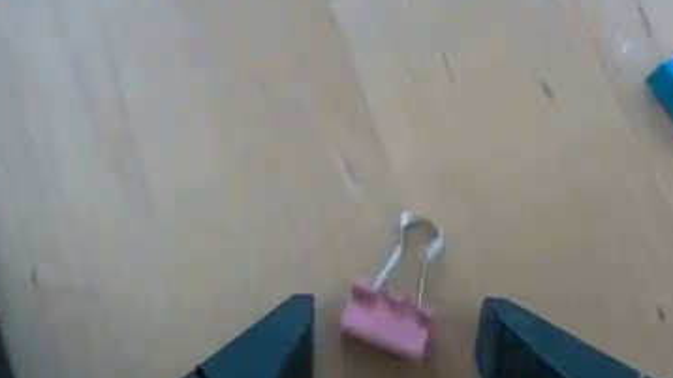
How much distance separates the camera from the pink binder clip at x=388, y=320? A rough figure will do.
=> 11cm
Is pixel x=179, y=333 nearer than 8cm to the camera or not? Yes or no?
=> no
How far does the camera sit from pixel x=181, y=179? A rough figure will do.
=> 12cm
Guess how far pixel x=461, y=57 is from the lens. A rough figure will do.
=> 12cm
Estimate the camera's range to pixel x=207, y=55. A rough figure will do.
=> 13cm
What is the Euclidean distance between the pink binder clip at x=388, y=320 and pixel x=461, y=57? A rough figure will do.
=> 5cm
